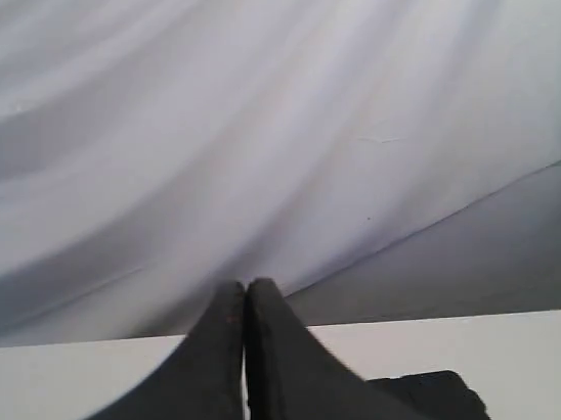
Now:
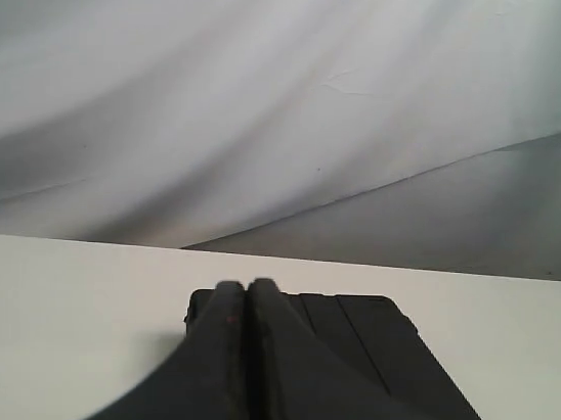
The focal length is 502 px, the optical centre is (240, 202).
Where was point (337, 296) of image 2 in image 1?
[403, 378]
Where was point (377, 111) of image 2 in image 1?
[414, 153]
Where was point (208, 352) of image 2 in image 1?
on the gripper
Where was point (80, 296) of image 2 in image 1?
hidden
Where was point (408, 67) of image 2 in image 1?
[438, 106]
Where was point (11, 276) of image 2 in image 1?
[99, 390]
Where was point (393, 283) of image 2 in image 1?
[461, 339]
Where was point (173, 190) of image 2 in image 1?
[230, 262]
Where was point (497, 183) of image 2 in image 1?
[553, 199]
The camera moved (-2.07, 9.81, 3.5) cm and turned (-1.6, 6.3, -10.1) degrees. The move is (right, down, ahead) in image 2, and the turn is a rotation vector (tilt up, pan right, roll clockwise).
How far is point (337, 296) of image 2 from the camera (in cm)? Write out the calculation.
In image 1: (403, 378)
Lens distortion: small
Without the rotation = (403, 378) rotated by (1.6, -6.3, 10.1) degrees = (312, 378)
Parallax in y = 378 − 296 = 82 px
Pixels from centre = 378 − 202 = 176 px
Depth = (focal length × move down − pixels from centre × move ahead) ÷ parallax = (502 × 9.81 − 176 × 3.5) ÷ 82 = (4924.62 − 616) ÷ 82 = 4308.62 ÷ 82 = 52.5 cm
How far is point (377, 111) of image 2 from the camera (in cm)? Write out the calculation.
In image 1: (414, 153)
Lens distortion: small
Without the rotation = (414, 153) rotated by (1.6, -6.3, 10.1) degrees = (362, 166)
Parallax in y = 166 − 111 = 55 px
Pixels from centre = 166 − 202 = -36 px
Depth = (focal length × move down − pixels from centre × move ahead) ÷ parallax = (502 × 9.81 − (-36) × 3.5) ÷ 55 = (4924.62 − (-126)) ÷ 55 = 5050.62 ÷ 55 = 91.8 cm
